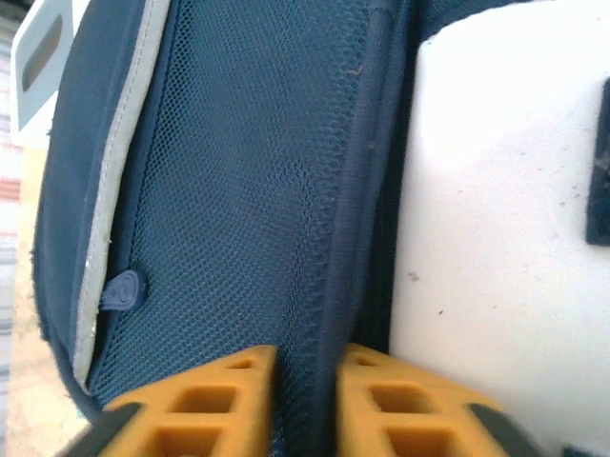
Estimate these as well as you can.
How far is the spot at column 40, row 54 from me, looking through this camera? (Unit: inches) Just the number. 13.8
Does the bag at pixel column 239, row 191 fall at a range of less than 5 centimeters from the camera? no
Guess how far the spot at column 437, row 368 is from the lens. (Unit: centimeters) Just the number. 7.4
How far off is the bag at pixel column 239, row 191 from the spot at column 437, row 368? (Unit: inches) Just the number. 2.6
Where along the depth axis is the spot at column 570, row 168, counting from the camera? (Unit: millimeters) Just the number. 61
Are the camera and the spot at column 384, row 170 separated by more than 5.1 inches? no
